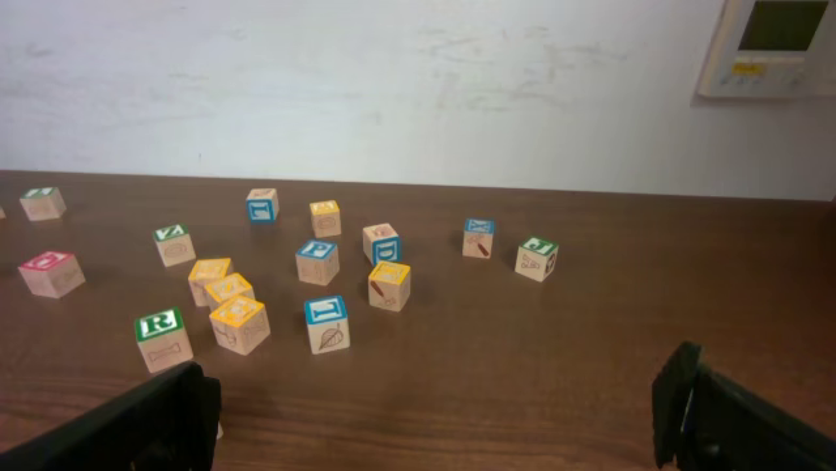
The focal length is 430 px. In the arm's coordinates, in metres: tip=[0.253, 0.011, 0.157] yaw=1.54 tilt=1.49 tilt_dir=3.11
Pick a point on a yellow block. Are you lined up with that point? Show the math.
Yellow block: pixel (389, 272)
Going straight down, the gripper lands: below the image
Error right in the image ≈ -0.023 m
Error up in the image ≈ 0.245 m
Image right, in the arm's axes = (cos(yaw), sin(yaw)) = (cos(1.54), sin(1.54)) = (0.031, 1.000)
Image up, in the arm's axes = (-sin(yaw), cos(yaw)) = (-1.000, 0.031)
Move = error right * image right + error up * image up = -0.023 * (0.031, 1.000) + 0.245 * (-1.000, 0.031) = (-0.246, -0.015) m
Target = tip + move = (0.253, 0.011) + (-0.246, -0.015) = (0.007, -0.004) m
Distance to move = sqrt((-0.246)^2 + (-0.015)^2) = 0.246 m
Lined up (within 0.02 m)? 0.246 >= 0.02, so no
